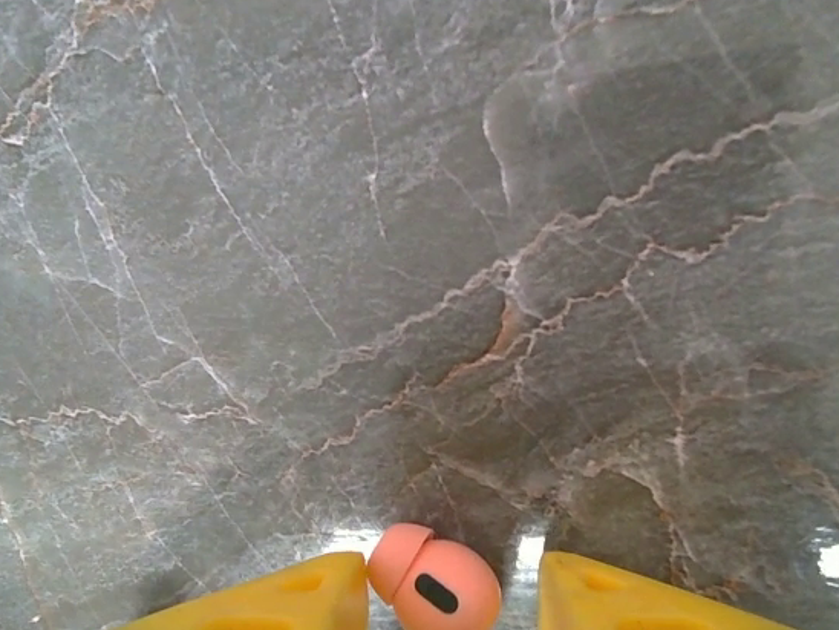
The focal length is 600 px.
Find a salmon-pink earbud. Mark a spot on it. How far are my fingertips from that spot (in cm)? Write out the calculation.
Where the fingertips would meet: at (452, 577), depth ≈ 9.3 cm
Salmon-pink earbud: at (441, 590), depth ≈ 8.5 cm
Ahead = object depth − fingertip depth = 8.5 − 9.3 = -0.8 cm
Right of the fingertips ≈ -0.2 cm
Down from the fingertips ≈ -0.1 cm
Total distance = √(ahead² + right² + down²) = √((-0.8)² + (-0.2)² + (-0.1)²) = 0.8 cm
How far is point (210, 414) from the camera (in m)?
0.104
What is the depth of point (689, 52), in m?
0.067
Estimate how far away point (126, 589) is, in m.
0.124
